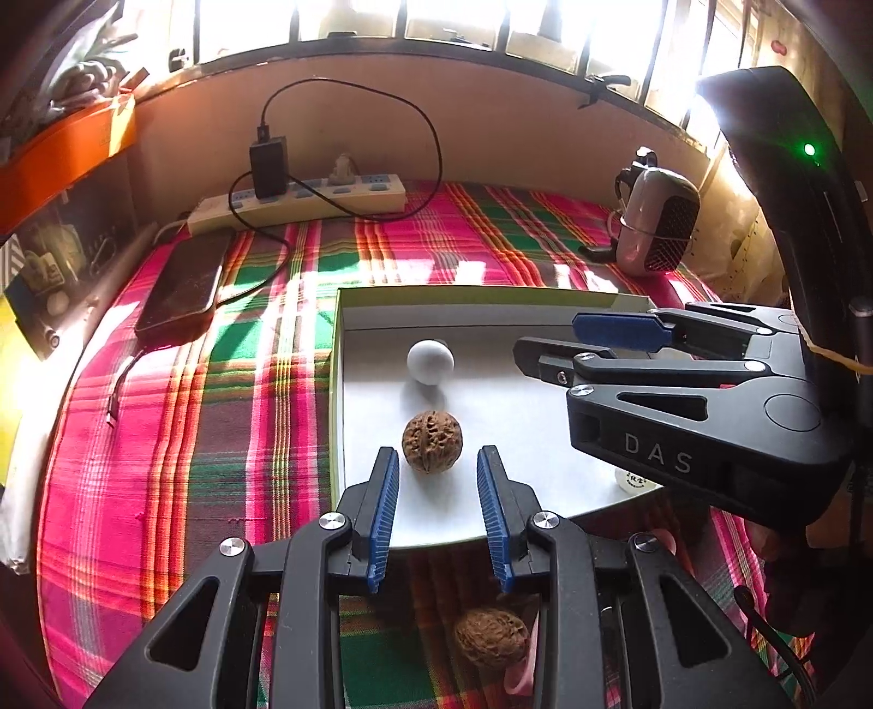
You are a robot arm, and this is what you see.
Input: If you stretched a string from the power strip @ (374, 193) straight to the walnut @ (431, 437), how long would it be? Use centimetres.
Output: 29 centimetres.
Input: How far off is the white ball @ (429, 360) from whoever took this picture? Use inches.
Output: 7 inches.
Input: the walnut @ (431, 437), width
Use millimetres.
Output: 28 millimetres.
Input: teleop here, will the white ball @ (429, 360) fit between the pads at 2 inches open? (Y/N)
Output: Y.
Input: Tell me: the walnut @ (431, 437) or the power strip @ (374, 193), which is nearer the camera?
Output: The walnut.
